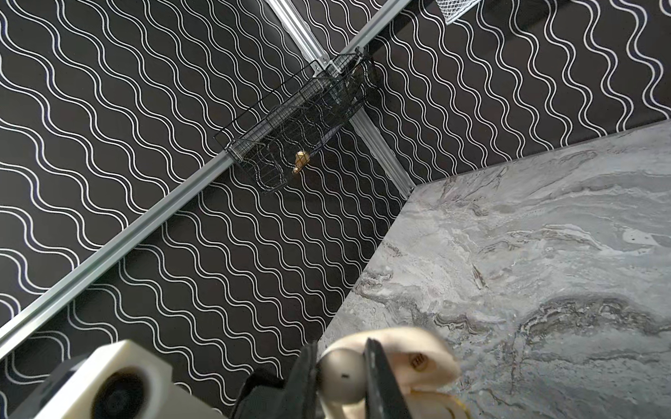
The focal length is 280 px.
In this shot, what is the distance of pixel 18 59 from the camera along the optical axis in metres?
0.438

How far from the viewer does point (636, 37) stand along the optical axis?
1.307 ft

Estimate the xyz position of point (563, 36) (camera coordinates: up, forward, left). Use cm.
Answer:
(27.0, 44.7, -38.1)

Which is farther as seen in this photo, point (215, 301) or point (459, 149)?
point (459, 149)

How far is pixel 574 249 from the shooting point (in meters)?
0.362

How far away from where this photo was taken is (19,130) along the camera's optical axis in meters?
0.431

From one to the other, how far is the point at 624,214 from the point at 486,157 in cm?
33.9

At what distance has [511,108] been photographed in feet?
1.851

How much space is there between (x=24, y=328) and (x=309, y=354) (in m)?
0.537

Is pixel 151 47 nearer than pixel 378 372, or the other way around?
pixel 378 372

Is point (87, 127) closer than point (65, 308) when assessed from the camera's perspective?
No

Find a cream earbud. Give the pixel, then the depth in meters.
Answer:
(339, 378), 0.076 meters

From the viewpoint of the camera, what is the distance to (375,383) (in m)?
0.069

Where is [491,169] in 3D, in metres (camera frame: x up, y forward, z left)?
(0.087, 0.622, -0.355)

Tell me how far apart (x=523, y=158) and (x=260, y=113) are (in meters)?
0.599

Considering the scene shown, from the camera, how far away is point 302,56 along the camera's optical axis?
754mm

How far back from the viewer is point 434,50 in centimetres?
58.5

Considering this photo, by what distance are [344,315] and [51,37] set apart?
70.0 centimetres
